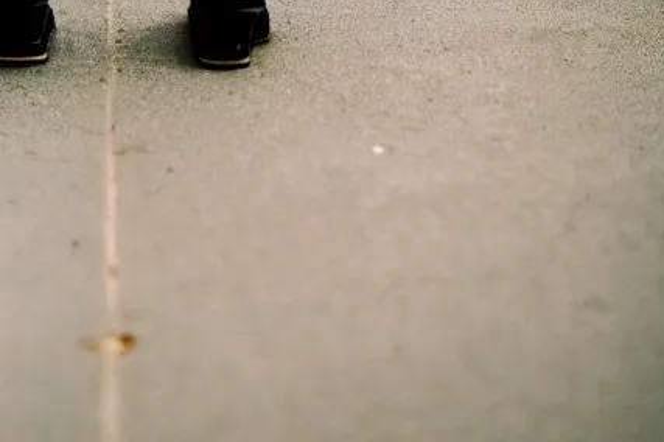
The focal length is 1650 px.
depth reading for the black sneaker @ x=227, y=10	2.2m
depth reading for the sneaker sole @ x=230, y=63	2.2m
